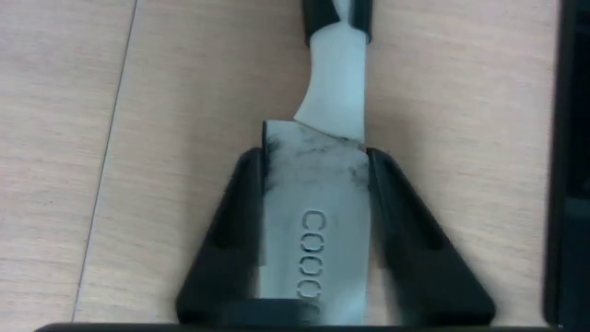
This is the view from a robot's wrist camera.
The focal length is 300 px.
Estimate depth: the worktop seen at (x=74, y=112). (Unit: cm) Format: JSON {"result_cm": 14.4}
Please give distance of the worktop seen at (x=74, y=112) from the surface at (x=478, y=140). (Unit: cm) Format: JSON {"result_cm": 19.8}
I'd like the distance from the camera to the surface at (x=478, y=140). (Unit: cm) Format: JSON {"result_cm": 14.9}
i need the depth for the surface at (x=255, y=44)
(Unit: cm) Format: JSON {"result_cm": 15.1}
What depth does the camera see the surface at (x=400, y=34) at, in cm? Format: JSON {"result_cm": 15.3}
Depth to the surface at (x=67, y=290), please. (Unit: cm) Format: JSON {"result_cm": 13.5}
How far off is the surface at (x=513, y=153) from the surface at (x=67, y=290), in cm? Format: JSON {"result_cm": 22.1}
